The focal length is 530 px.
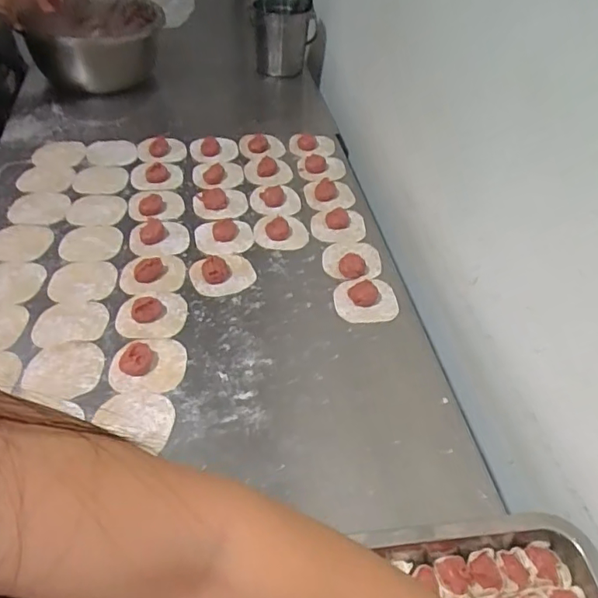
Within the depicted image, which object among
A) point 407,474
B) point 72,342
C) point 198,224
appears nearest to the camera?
point 407,474

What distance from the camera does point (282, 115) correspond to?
1020 mm

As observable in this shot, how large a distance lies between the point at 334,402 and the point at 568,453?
0.232 meters

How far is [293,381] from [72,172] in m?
0.554

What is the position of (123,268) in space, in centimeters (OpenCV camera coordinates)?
(-24.1, -4.2, 73.0)

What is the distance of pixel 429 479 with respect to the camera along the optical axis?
52.9 cm

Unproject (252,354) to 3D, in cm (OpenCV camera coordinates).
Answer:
(-5.6, 6.6, 63.2)

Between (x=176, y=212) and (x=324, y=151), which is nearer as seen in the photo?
(x=176, y=212)

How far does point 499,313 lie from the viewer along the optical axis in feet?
1.906

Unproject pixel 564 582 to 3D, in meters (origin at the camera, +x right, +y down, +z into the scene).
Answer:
(0.216, 0.231, 0.436)

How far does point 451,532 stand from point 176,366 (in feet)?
1.104

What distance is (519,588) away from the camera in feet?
1.428

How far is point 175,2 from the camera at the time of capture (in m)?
1.381

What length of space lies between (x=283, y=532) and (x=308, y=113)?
0.875m

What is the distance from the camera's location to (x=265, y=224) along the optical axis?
2.610 ft

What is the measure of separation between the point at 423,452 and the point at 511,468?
0.361 feet

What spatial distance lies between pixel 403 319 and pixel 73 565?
20.59 inches

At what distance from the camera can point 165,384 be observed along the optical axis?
59.4cm

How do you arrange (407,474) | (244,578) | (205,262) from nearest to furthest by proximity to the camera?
(244,578), (407,474), (205,262)

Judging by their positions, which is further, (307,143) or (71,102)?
(71,102)

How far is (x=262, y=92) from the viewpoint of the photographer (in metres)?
1.104

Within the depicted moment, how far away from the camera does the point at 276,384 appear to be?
0.603m
